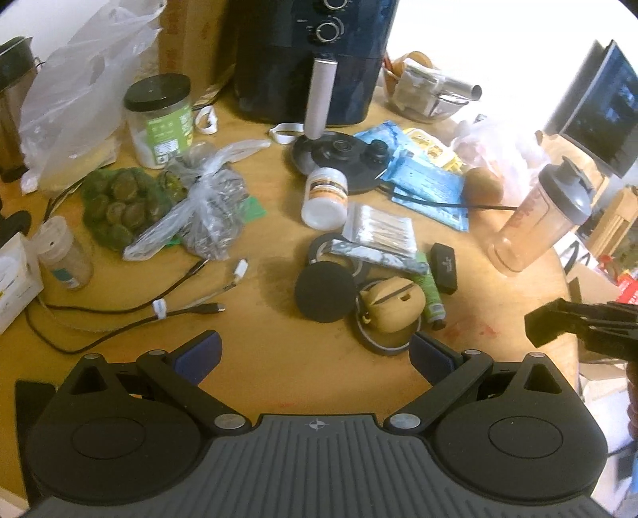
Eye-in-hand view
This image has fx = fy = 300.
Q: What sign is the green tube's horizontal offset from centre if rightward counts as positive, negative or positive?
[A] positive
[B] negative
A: A
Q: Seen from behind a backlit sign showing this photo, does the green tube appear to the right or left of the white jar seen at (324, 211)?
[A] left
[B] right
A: A
